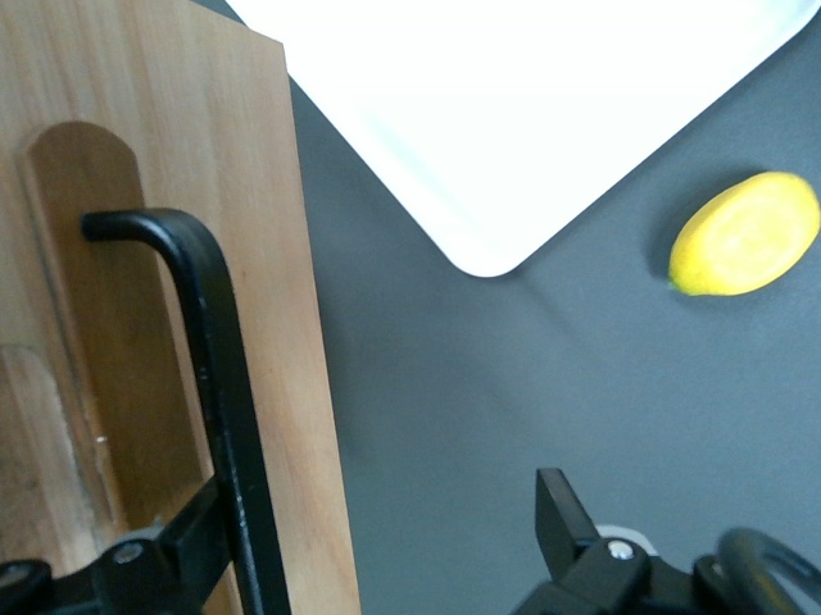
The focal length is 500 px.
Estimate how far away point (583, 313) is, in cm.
35.5
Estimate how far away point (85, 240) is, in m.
0.117
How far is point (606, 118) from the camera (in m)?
0.316
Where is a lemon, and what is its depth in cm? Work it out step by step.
Pixel: (753, 229)
Edge pixels: (719, 195), (768, 282)
Apparent size = sqrt((768 - 719)**2 + (282 - 195)**2) = 100 px
True size ~ 5.7 cm
Depth = focal length * true size / apparent size = 500 * 5.7 / 100 = 28.5 cm
